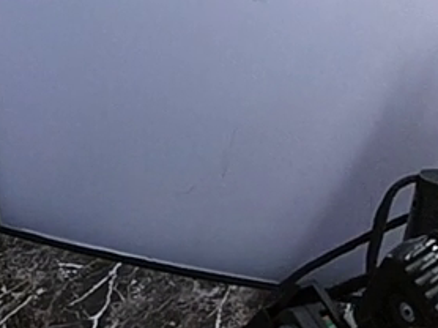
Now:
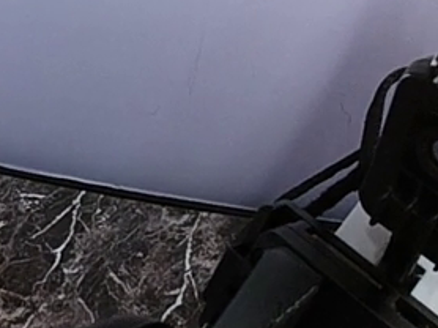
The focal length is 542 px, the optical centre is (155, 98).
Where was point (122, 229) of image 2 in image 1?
[155, 299]
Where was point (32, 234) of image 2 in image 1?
[70, 301]
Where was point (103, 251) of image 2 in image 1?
[137, 319]
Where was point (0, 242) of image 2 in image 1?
[40, 307]
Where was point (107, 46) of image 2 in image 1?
[147, 128]
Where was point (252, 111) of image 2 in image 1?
[281, 192]
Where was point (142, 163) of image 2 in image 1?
[175, 238]
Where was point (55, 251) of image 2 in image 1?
[92, 318]
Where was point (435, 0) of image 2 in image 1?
out of view
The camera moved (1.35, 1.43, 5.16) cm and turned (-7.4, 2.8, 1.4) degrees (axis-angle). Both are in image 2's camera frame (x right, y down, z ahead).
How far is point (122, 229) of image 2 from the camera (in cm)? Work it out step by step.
Match in image 1: (155, 299)
Lens distortion: too large to triangulate
Depth ≈ 68.3 cm
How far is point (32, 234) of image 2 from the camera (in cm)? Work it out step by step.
Match in image 1: (70, 301)
Lens distortion: too large to triangulate
Depth ≈ 68.2 cm
